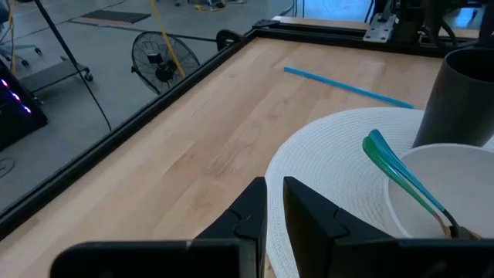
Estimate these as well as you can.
Tell me the sideways distance I'd have to cover to line up with the cup @ (463,93). (Unit: mm) right: 192
Which direction and how far sideways to align the fingertips with the thin blue stick @ (347,87)? (Unit: mm) right: 172
To have my jaws aim straight at the cup @ (463,93), which way in my camera view: up or down? up
In the approach direction, what's the distance between the fingertips and the thin blue stick @ (347,87)? (Unit: mm) Leave out the unit. 376
